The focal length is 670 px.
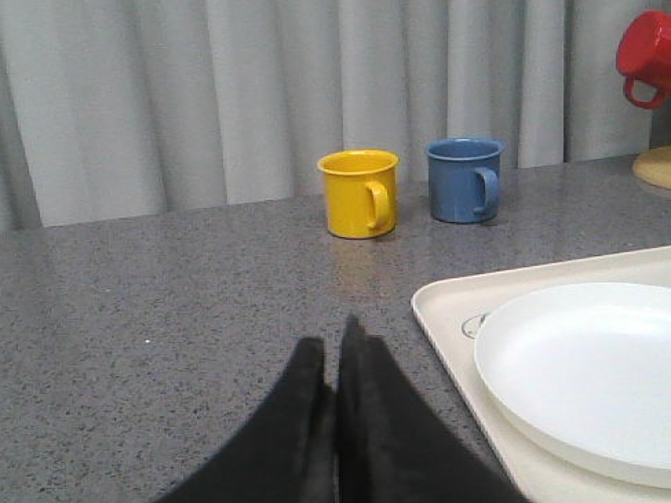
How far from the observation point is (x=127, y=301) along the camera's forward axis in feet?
1.85

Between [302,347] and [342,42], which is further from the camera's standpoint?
[342,42]

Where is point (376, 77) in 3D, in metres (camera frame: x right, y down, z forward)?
(0.046, -0.193, 0.745)

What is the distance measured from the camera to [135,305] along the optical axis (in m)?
0.56

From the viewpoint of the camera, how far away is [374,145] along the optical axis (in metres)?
0.77

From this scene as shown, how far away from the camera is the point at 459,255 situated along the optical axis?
23.45 inches

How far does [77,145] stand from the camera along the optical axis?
2.367ft

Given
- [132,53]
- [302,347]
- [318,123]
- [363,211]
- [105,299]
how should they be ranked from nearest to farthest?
[302,347]
[105,299]
[363,211]
[132,53]
[318,123]

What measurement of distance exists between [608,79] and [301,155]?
0.38 m

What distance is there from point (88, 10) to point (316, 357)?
662 millimetres

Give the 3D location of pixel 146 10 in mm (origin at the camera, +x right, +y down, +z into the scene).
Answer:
(-196, -250, 700)

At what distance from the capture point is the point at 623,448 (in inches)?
13.77

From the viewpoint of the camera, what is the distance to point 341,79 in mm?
749

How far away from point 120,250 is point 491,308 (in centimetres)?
37.2

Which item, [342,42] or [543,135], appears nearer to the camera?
[342,42]

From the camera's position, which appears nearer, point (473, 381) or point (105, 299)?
point (473, 381)

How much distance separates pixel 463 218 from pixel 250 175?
0.826 feet

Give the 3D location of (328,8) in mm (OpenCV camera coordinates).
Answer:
(-7, -261, 721)

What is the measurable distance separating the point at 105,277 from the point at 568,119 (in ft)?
1.86

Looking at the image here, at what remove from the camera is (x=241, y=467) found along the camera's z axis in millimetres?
76

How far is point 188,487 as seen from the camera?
0.07 meters

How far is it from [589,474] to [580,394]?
65 mm

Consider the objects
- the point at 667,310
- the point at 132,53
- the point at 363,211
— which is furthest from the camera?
the point at 132,53
